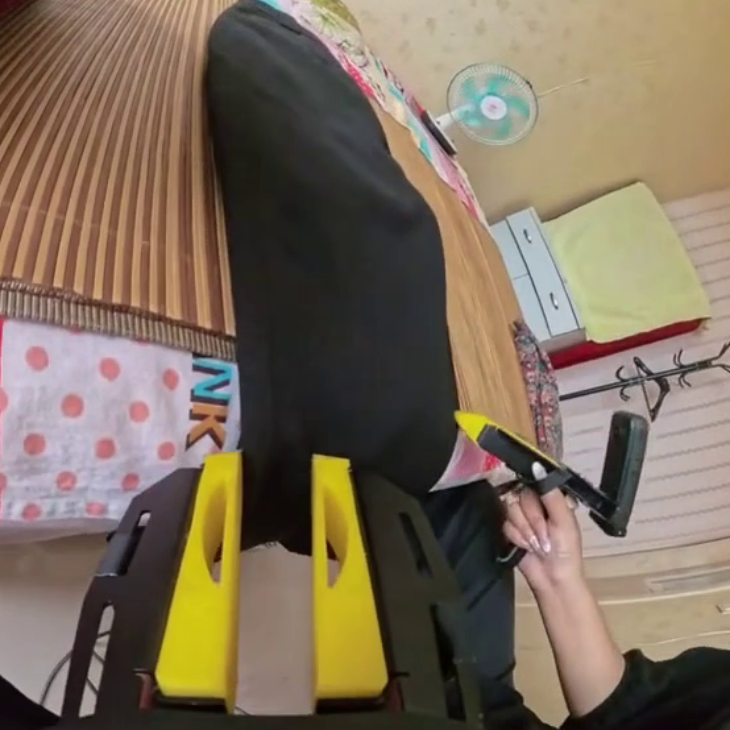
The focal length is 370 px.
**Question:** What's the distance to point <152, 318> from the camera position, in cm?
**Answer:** 16.1 centimeters

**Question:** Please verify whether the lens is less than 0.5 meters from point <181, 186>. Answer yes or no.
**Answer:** yes

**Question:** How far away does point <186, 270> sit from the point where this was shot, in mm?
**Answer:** 193 millimeters

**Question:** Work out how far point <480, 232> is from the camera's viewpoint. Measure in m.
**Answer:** 1.351 meters

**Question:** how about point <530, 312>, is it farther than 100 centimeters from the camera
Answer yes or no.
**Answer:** yes

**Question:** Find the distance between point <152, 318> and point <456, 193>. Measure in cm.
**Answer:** 135.5 centimeters

